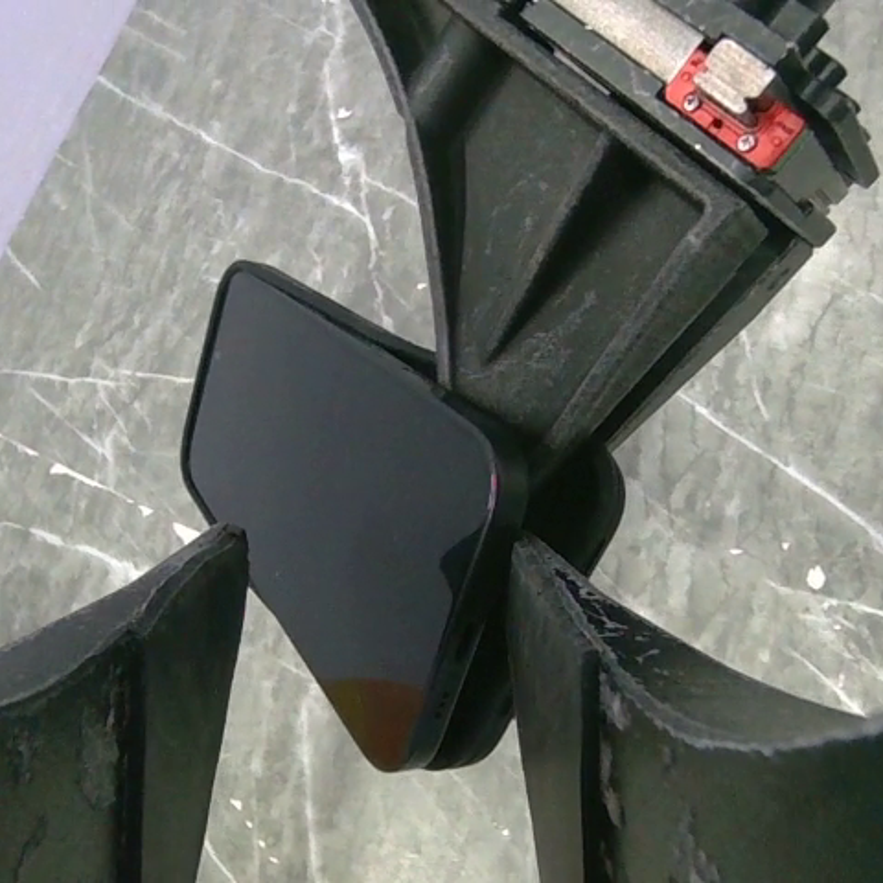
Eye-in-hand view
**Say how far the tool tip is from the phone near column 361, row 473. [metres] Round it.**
0.03

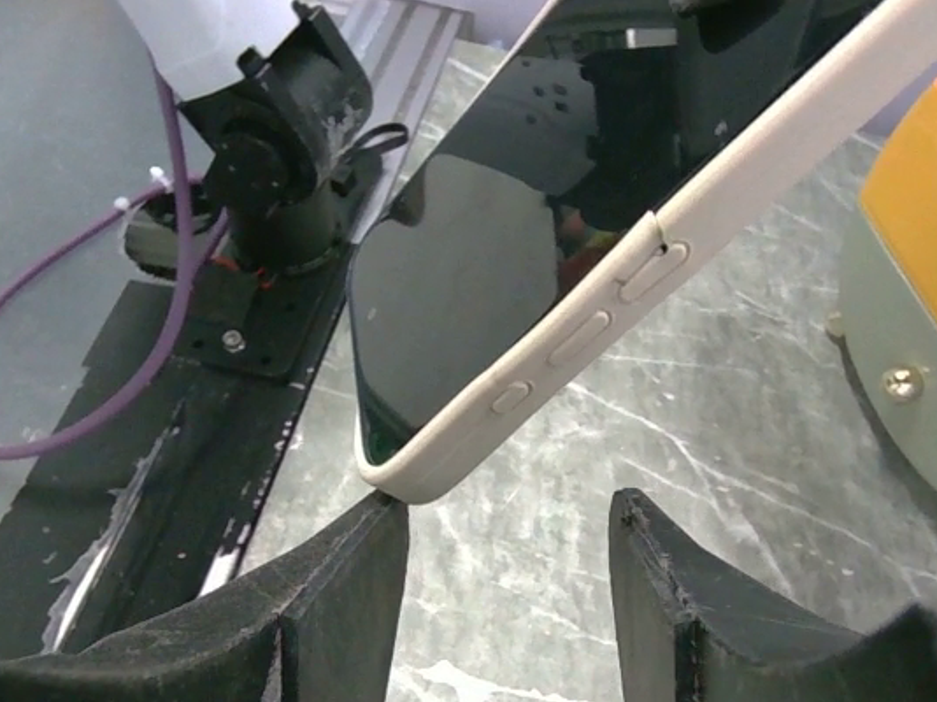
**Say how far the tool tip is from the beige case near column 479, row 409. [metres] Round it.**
0.03

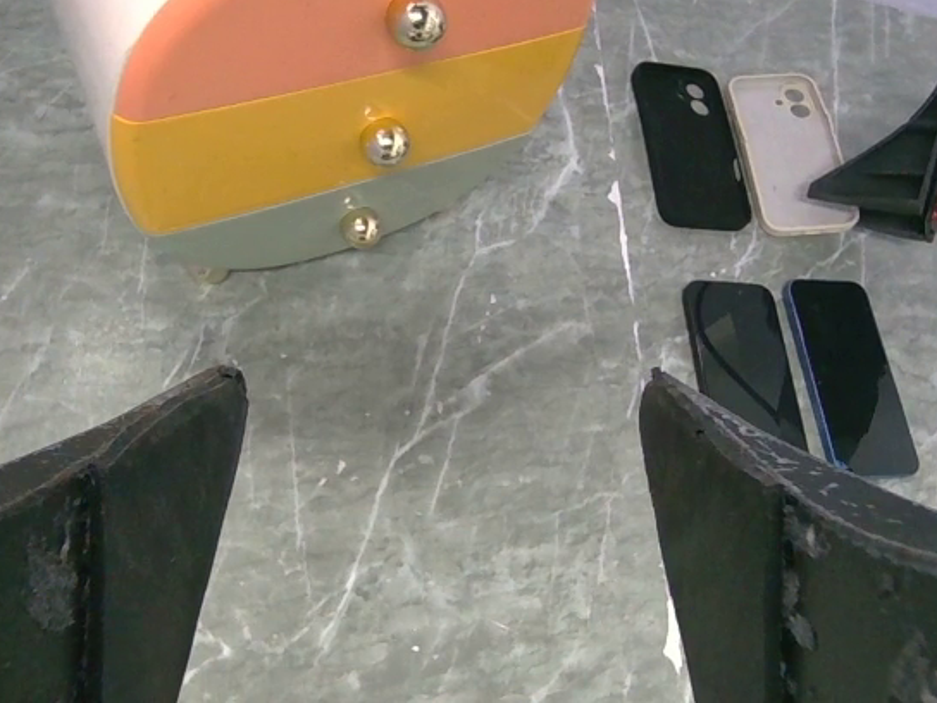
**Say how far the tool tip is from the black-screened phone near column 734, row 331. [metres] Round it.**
0.41

